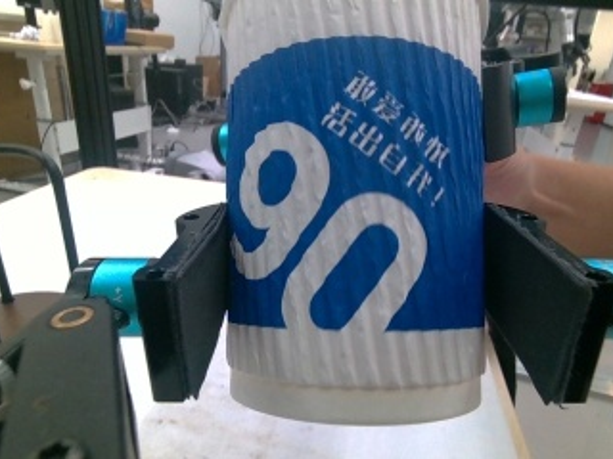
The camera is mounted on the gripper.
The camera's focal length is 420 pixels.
Along the camera's viewing axis, the point at (x=60, y=81) is 2096 mm out.
Comparing the point at (x=537, y=245) with the point at (x=550, y=176), the nearer to the camera is the point at (x=537, y=245).
The camera's distance to the point at (x=182, y=33) comes out to 4501 mm.
The camera's distance to the point at (x=253, y=262) comes out to 85 mm.
